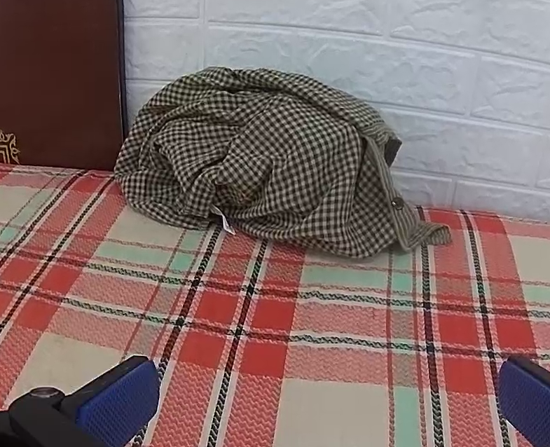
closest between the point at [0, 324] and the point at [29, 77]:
the point at [0, 324]
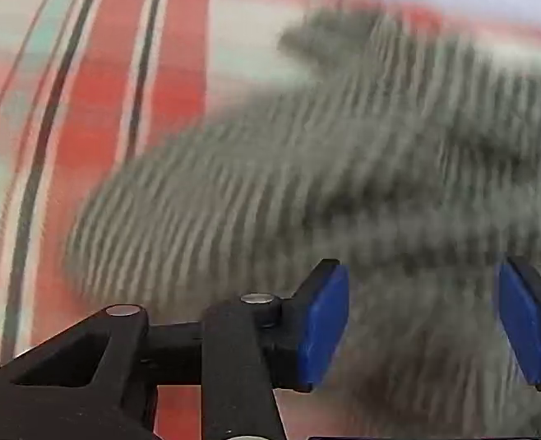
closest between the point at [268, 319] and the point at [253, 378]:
the point at [253, 378]
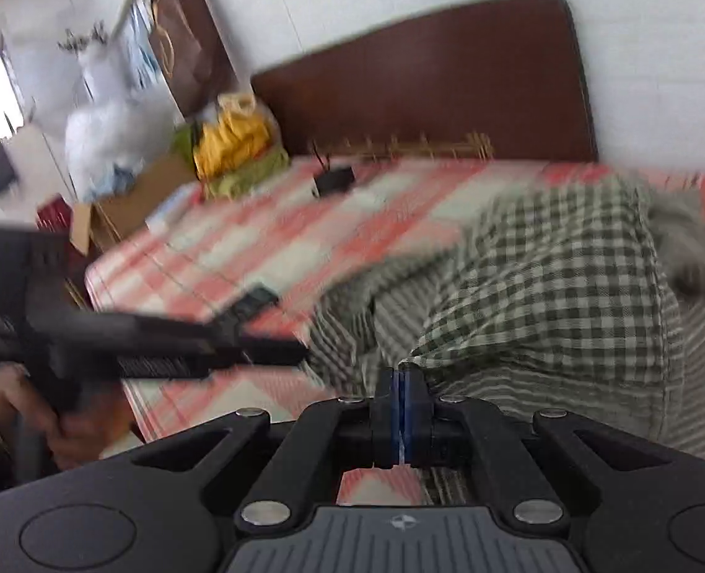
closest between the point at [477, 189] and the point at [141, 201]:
the point at [477, 189]
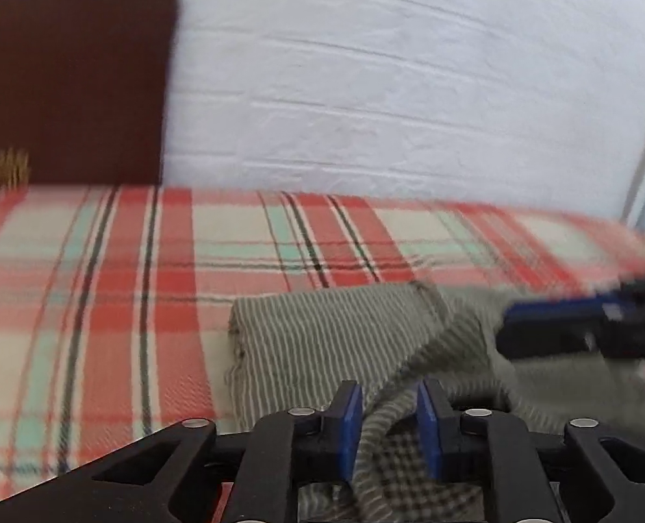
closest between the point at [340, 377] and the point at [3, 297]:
the point at [340, 377]
